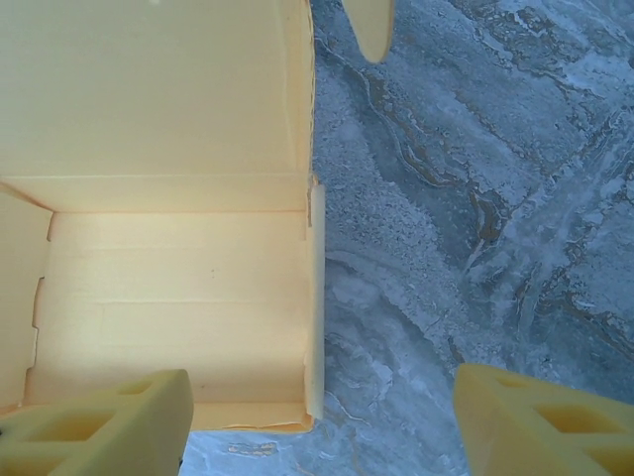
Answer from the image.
In terms of distance to the camera, which is greater: the surface at x=181, y=457 or the surface at x=402, y=433?
Answer: surface at x=402, y=433
In terms of distance to the camera, which is greater: the surface at x=604, y=112 or the surface at x=113, y=307?
Answer: surface at x=604, y=112
In terms of distance to the camera, which is greater: the surface at x=104, y=125 or the surface at x=610, y=189?
Answer: surface at x=610, y=189
At what distance from the camera does the surface at x=73, y=269 appear? Answer in mm. Just the number.
Answer: 204
how far apart the surface at x=402, y=433 and the surface at x=604, y=112
Answer in mm. Just the number.
Answer: 222
